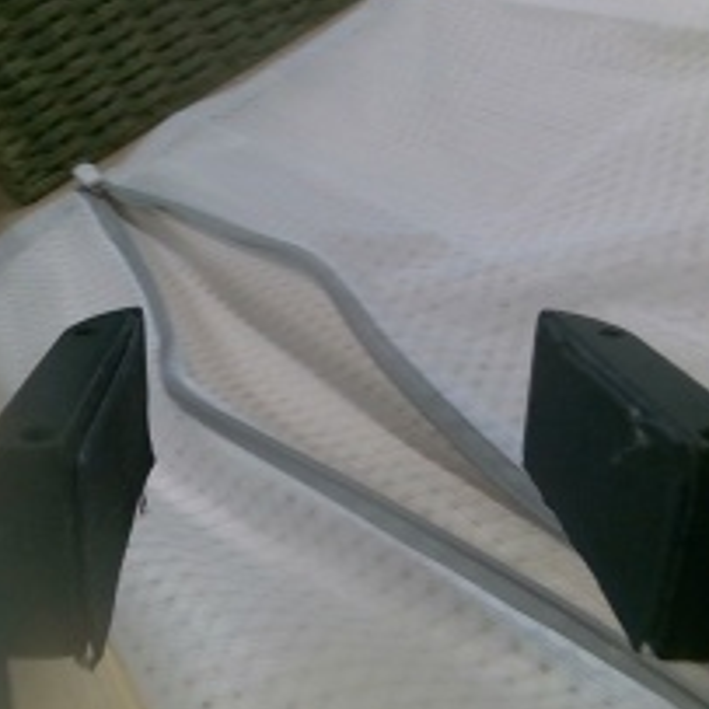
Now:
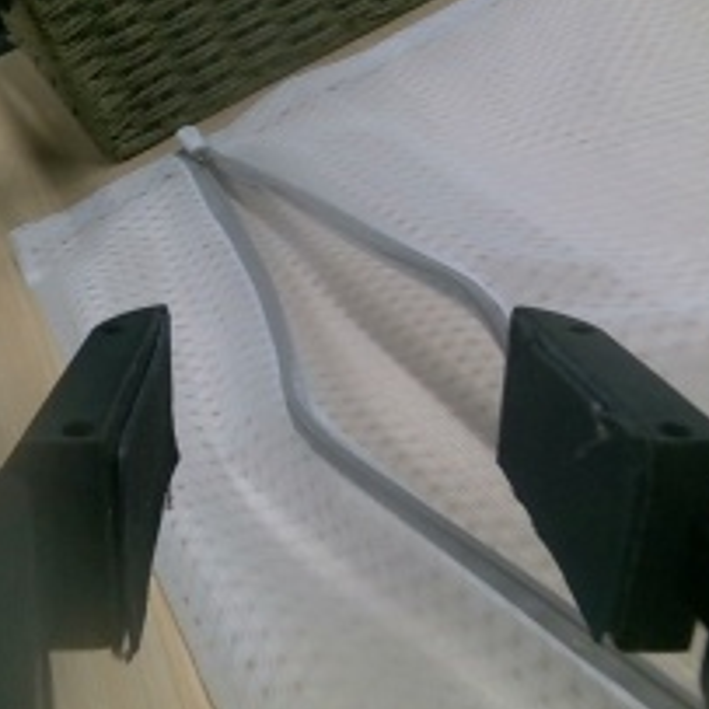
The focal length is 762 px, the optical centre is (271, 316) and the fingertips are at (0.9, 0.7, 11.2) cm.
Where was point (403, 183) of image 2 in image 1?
[273, 189]
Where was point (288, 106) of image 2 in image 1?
[174, 137]
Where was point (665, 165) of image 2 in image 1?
[490, 149]
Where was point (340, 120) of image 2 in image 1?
[220, 144]
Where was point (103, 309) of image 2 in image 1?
[13, 334]
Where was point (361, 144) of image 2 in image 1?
[238, 162]
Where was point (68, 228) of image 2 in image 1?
out of view
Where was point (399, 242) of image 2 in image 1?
[268, 236]
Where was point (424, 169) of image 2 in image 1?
[290, 175]
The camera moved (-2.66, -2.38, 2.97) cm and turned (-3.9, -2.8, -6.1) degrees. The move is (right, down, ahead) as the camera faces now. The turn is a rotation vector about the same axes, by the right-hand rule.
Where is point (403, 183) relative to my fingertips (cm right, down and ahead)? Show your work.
Same point in image 1: (273, 189)
Lens distortion: small
With the camera's turn undone = (273, 189) rotated by (3.9, 2.8, 6.1) degrees = (327, 138)
Shift in x = 327 − 403 = -76 px
Pixels from centre = 327 − 271 = 56 px
Depth = (focal length × move right − pixels from centre × move ahead) ÷ shift = (762 × (-2.66) − 56 × 2.97) ÷ (-76) = (-2026.92 − 166.32) ÷ (-76) = -2193.24 ÷ (-76) = 28.9 cm
Right of the camera = (x − centre x) × depth ÷ focal length = (403 − 271) × 28.9 ÷ 762 = 5.0 cm
Down from the camera = (y − centre y) × depth ÷ focal length = (183 − 316) × 28.9 ÷ 762 = -5.0 cm
From the fingertips = (right, down, depth) − fingertips = (5.0, -5.0, 28.9) − (0.9, 0.7, 11.2) = (4.1, -5.7, 17.7) cm
Would closing now pinch that exact spot? no
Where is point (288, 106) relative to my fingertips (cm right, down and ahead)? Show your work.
Same point in image 1: (174, 137)
Lens distortion: small
With the camera's turn undone = (174, 137) rotated by (3.9, 2.8, 6.1) degrees = (233, 75)
Shift in x = 233 − 288 = -55 px
Pixels from centre = 233 − 271 = -38 px
Depth = (focal length × move right − pixels from centre × move ahead) ÷ shift = (762 × (-2.66) − (-38) × 2.97) ÷ (-55) = (-2026.92 − (-112.86)) ÷ (-55) = -1914.06 ÷ (-55) = 34.8 cm
Right of the camera = (x − centre x) × depth ÷ focal length = (288 − 271) × 34.8 ÷ 762 = 0.8 cm
Down from the camera = (y − centre y) × depth ÷ focal length = (106 − 316) × 34.8 ÷ 762 = -9.6 cm
From the fingertips = (right, down, depth) − fingertips = (0.8, -9.6, 34.8) − (0.9, 0.7, 11.2) = (-0.1, -10.3, 23.6) cm
Would closing now pinch that exact spot? no
